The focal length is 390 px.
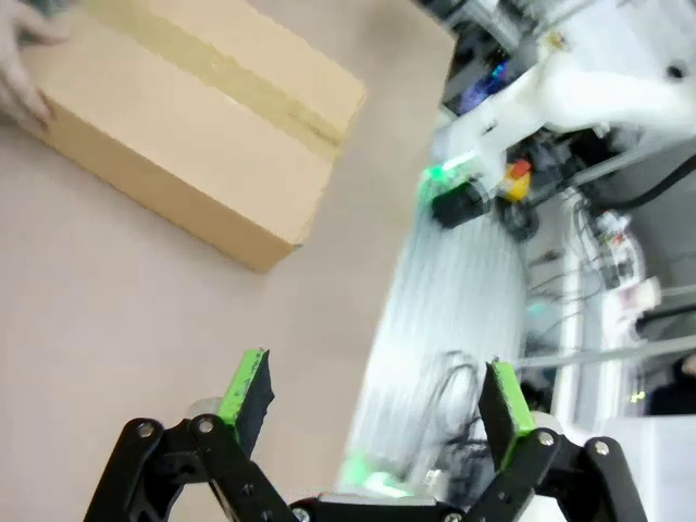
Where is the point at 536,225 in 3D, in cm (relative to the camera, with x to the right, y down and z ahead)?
(51.2, -11.2, 99.0)

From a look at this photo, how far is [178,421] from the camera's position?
14.02 inches

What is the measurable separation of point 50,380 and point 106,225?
0.564 feet

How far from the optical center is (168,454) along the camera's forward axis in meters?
0.092

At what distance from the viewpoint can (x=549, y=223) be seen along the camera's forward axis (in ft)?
3.532

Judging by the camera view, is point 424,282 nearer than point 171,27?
No

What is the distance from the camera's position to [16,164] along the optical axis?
0.314 metres

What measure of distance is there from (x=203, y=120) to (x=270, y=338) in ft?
0.795

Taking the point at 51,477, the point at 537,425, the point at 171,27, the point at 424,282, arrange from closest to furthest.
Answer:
the point at 537,425 < the point at 51,477 < the point at 171,27 < the point at 424,282

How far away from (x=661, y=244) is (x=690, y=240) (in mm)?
241

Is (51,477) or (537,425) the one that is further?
(51,477)

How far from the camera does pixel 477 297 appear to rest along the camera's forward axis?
2.706ft

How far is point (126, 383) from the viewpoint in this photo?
0.339 m

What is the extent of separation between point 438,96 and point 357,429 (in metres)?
0.629

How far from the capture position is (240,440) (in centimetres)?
10.7

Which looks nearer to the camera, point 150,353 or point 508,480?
point 508,480

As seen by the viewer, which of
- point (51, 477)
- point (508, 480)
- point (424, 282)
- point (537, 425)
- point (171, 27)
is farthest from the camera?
point (424, 282)

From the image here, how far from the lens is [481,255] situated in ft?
2.840

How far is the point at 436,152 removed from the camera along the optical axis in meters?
0.850

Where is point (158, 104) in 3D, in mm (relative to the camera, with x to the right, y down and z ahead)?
(-176, -150, 315)

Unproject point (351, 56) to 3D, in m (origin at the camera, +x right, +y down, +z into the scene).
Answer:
(0.005, -0.365, 0.618)

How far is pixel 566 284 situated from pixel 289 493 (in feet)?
2.592

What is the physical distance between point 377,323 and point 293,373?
0.134m
